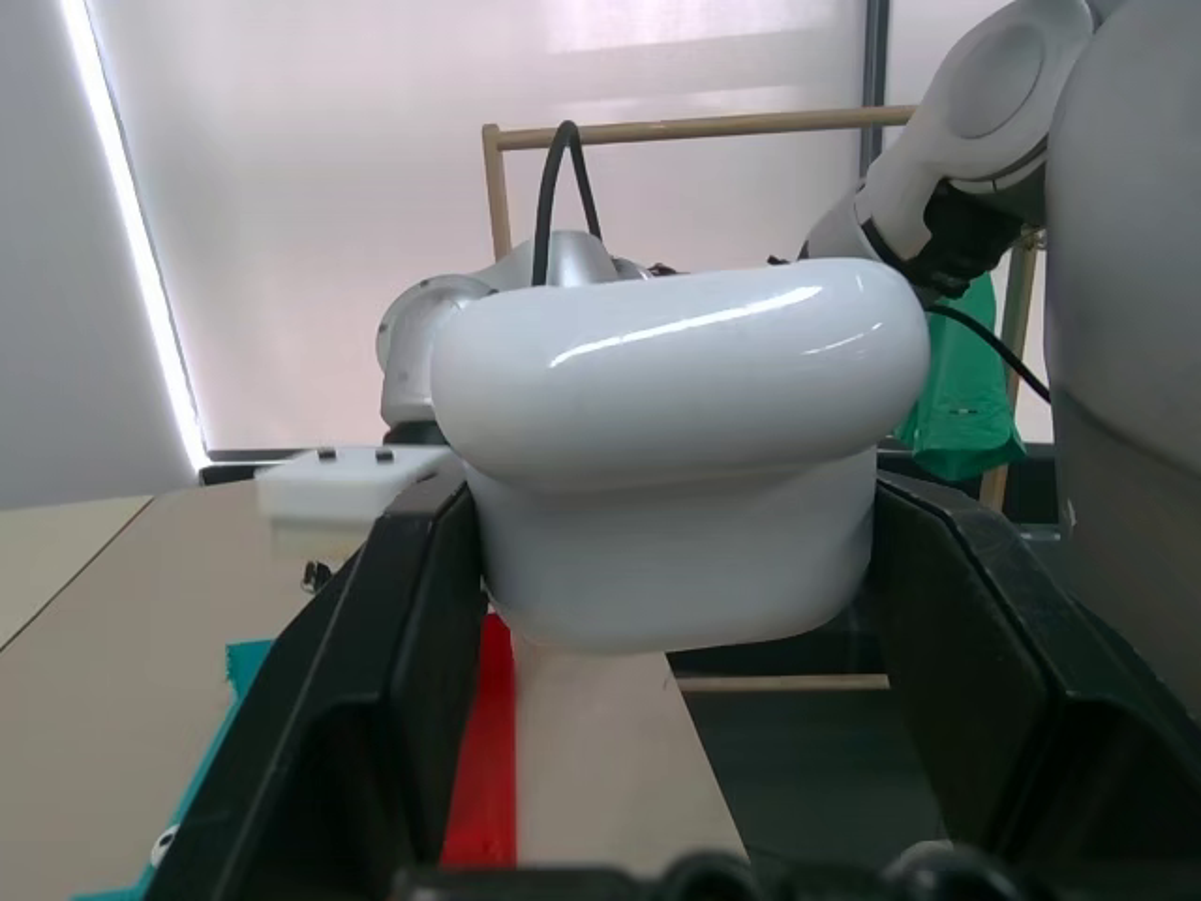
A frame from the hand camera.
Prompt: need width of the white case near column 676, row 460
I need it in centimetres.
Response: approx. 4.7 cm

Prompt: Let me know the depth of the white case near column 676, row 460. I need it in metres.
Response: approx. 0.077 m

